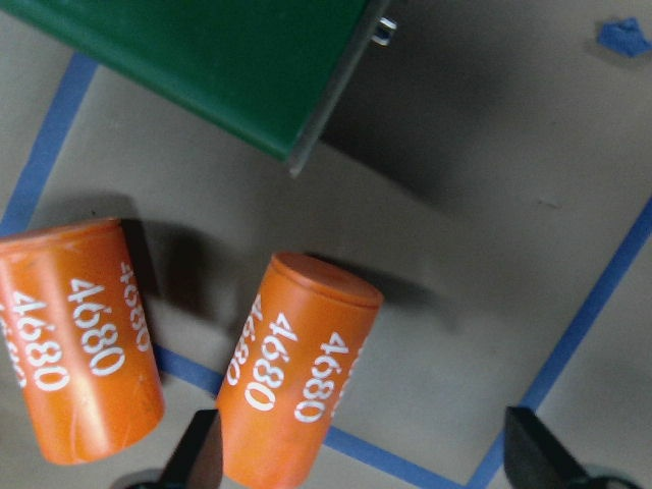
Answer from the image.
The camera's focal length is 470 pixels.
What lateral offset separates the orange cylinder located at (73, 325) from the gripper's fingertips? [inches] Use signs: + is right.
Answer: -3.8
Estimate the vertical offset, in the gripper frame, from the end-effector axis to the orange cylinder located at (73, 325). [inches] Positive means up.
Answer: 1.2
